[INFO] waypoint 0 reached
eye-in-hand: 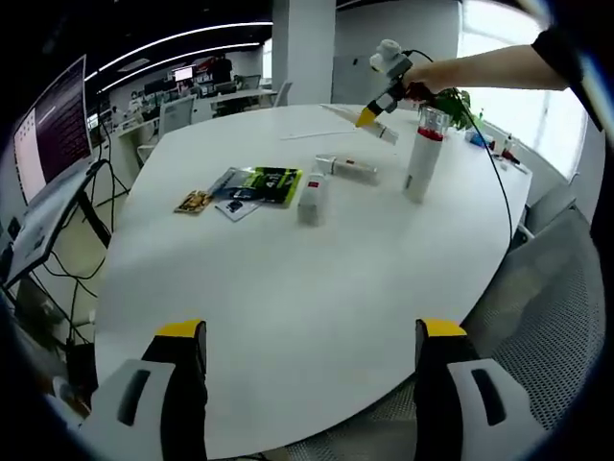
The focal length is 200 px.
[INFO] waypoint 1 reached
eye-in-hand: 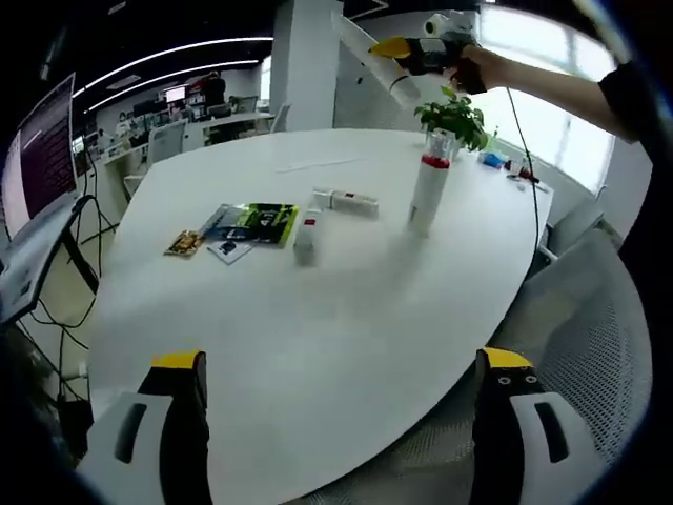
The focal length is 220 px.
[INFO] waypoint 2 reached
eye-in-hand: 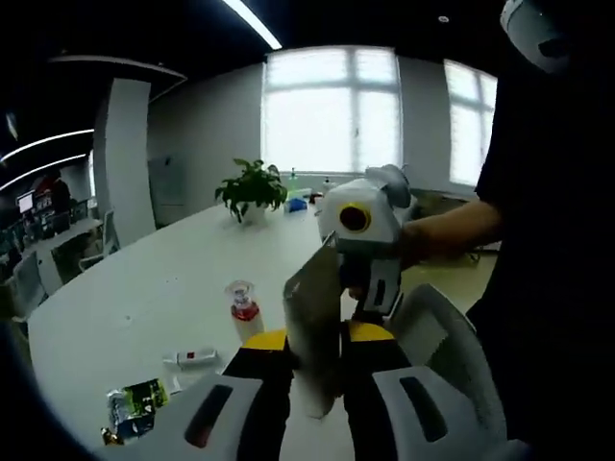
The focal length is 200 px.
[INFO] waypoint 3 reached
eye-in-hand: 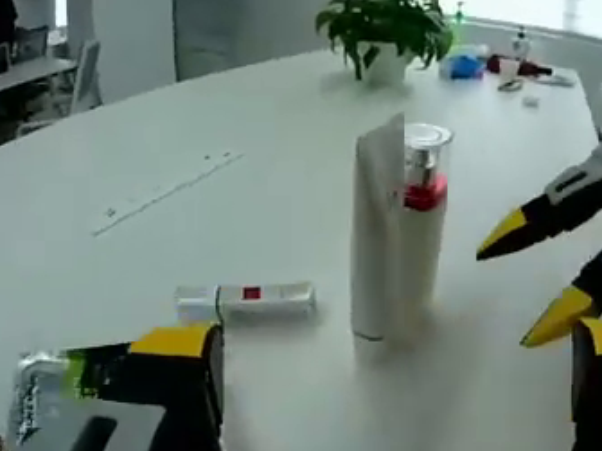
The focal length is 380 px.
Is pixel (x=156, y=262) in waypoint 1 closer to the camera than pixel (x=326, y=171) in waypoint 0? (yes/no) yes
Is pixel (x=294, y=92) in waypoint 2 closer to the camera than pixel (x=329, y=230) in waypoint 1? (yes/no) no
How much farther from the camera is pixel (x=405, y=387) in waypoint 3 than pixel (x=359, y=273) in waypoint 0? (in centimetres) 4.0 centimeters
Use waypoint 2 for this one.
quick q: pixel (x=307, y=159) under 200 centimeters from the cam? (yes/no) no
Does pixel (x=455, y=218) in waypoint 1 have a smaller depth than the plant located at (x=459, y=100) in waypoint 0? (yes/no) yes
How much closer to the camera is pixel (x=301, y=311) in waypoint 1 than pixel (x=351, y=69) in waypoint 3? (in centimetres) 100.1 centimeters
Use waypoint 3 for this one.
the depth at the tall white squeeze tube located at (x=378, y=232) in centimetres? around 21.4 centimeters
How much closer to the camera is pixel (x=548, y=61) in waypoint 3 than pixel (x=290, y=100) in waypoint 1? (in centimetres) 60.6 centimeters
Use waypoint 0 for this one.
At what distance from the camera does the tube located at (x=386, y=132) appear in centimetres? around 35.4 centimeters
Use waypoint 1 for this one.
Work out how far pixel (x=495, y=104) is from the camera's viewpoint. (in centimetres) around 160.8 centimeters
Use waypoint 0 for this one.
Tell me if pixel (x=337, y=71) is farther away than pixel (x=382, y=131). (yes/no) yes
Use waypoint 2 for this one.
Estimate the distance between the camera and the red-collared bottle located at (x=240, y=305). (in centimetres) around 27.5 centimeters
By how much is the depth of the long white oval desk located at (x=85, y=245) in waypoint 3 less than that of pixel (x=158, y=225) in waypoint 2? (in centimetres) 271.9 centimeters
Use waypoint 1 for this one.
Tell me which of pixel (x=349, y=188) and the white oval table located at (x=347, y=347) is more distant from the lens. pixel (x=349, y=188)
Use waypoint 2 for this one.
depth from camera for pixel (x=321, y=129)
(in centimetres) around 233.0 centimeters
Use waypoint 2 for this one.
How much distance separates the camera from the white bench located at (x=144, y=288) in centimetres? around 47.9 centimeters
